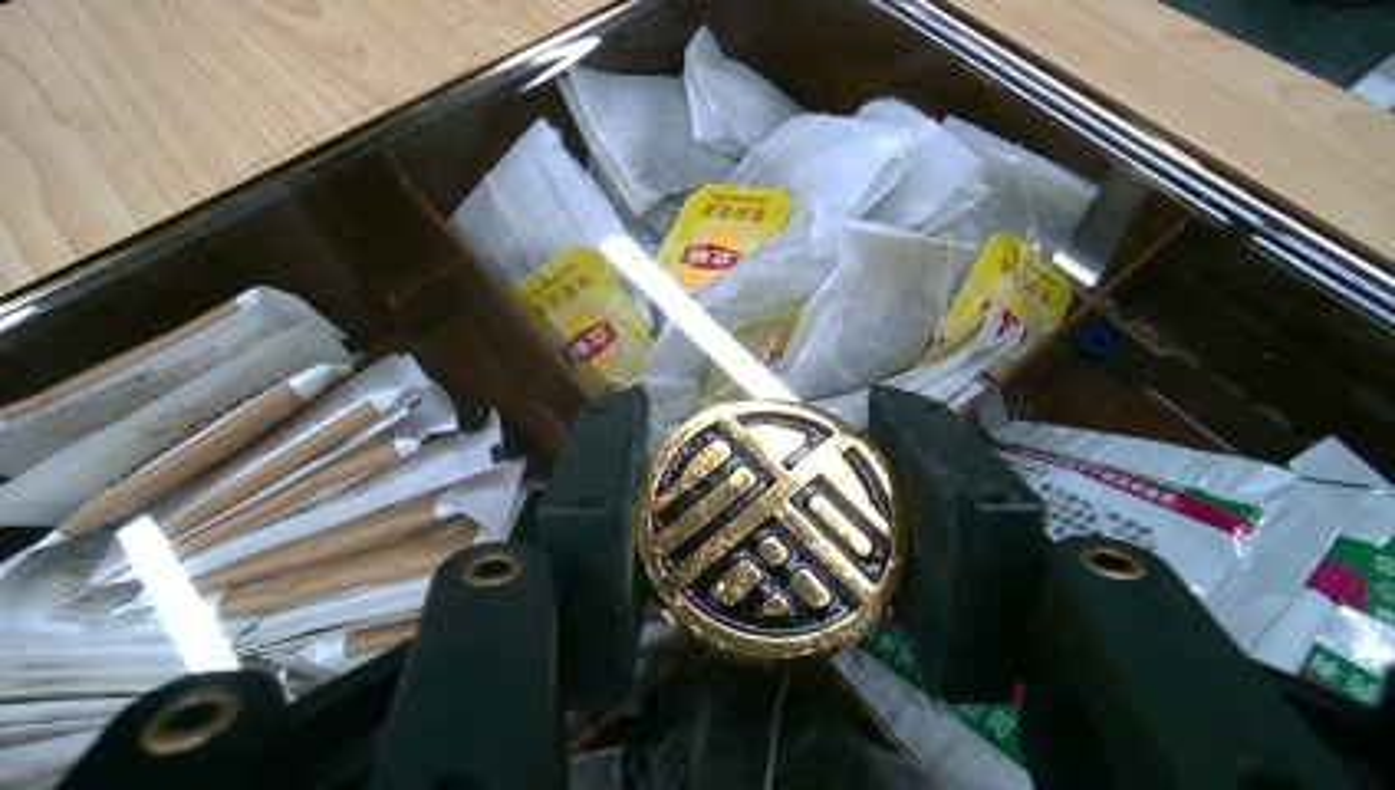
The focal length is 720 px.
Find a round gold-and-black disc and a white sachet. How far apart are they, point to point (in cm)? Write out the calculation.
Round gold-and-black disc: pixel (768, 518), depth: about 7.4 cm
White sachet: pixel (738, 106), depth: about 18.5 cm
Offset in the image plane: about 8.8 cm
Depth offset = 18.5 - 7.4 = 11.1 cm
Distance = sqrt(offset in the image plane^2 + depth offset^2) = sqrt(8.8^2 + 11.1^2) = 14.2 cm
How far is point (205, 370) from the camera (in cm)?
14.2
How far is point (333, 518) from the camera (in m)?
0.130
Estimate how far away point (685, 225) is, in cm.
16.4
